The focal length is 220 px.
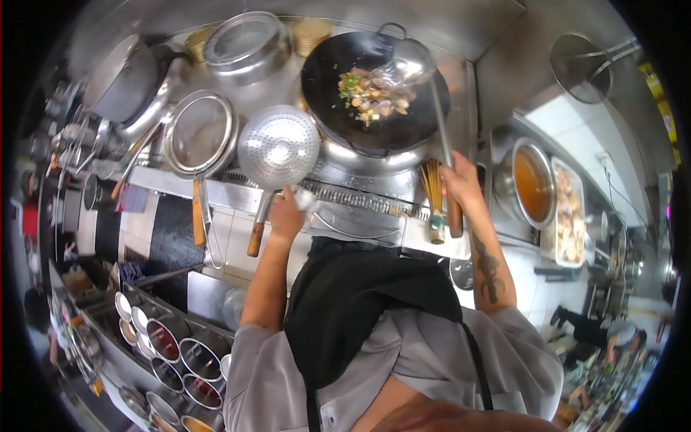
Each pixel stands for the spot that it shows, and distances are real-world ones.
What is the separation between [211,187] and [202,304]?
913 mm

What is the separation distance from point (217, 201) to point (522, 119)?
105.5 centimetres

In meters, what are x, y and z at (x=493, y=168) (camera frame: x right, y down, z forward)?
(0.511, -0.181, 0.640)

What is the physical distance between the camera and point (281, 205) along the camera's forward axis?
569 mm

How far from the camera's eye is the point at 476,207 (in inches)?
13.93

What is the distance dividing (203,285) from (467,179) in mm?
1434

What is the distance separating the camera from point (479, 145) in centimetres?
71.7

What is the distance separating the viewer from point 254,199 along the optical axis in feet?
2.127

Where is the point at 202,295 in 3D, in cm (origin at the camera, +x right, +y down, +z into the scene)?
(-90.5, 47.0, 110.4)

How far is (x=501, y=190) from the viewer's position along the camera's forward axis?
1.920ft

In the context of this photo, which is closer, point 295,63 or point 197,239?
point 197,239

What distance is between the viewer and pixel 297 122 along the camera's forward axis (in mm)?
630

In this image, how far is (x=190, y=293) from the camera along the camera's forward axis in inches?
43.67

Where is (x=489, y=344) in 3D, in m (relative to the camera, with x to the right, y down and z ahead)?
(0.168, 0.147, 0.190)

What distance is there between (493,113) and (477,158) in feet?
0.647

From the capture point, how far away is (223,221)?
1.369 meters

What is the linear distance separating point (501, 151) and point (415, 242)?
473mm

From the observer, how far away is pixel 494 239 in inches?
13.82

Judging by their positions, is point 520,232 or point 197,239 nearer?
point 197,239

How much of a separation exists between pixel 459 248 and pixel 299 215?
51.8cm
